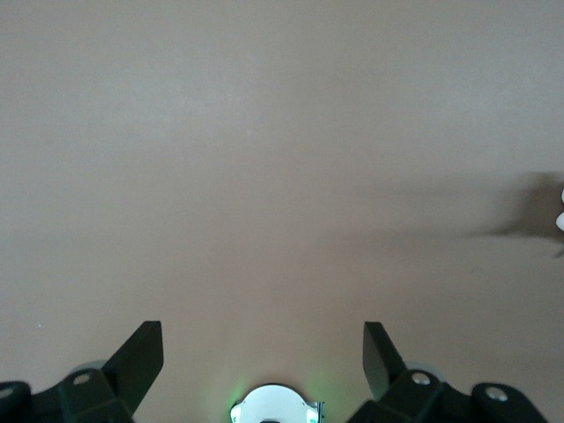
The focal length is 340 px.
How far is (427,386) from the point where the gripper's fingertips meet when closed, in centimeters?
8.3

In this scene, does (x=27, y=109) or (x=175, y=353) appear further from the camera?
(x=175, y=353)

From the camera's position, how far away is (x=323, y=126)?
1.917 ft

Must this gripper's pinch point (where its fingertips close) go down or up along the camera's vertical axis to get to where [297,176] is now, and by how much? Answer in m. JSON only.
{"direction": "up", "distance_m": 0.130}

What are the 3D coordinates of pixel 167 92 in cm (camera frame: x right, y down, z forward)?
(-20.2, -21.3, 58.8)

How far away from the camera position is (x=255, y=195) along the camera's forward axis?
2.027 ft

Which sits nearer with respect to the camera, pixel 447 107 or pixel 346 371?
pixel 447 107

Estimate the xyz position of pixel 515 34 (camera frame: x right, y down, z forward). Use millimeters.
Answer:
(366, -285, 536)

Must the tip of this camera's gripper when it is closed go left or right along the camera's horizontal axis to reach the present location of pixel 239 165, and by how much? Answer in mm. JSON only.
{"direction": "left", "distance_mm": 70}

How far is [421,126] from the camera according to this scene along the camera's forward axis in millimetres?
574

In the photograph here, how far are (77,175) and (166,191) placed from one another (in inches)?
6.72

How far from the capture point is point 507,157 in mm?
576

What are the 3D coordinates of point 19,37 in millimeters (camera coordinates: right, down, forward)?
(-453, -305, 582)

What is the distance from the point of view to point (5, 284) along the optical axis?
2.257 ft

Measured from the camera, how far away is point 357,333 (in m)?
0.665

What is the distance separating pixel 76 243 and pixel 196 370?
352 millimetres

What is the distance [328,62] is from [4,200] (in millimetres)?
654

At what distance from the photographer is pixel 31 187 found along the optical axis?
2.099ft

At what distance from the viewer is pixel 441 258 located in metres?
0.622

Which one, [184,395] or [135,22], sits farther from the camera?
[184,395]

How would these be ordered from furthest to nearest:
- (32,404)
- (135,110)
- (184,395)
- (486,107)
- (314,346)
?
(184,395) > (314,346) > (135,110) > (486,107) > (32,404)

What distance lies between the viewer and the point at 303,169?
602mm

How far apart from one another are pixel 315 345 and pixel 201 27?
24.15 inches

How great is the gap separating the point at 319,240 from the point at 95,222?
1.399ft

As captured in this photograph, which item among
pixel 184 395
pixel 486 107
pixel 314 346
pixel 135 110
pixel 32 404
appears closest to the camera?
pixel 32 404

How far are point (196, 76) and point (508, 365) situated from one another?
0.794 meters

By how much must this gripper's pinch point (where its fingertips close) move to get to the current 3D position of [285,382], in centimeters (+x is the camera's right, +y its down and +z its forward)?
(1.1, 28.3, 53.6)
